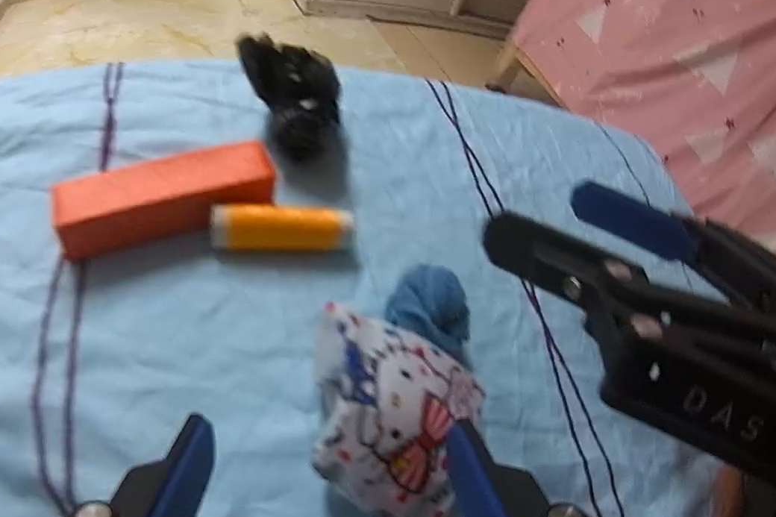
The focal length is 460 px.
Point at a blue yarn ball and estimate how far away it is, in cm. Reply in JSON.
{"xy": [431, 303], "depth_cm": 15.8}
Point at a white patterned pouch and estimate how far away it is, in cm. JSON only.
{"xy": [390, 422], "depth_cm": 12.4}
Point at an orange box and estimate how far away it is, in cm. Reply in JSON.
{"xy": [166, 198], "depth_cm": 16.2}
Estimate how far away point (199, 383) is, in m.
0.155
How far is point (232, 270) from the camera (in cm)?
17.9
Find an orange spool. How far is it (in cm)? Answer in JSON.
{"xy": [282, 217], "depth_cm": 17.7}
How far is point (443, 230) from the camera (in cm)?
21.5
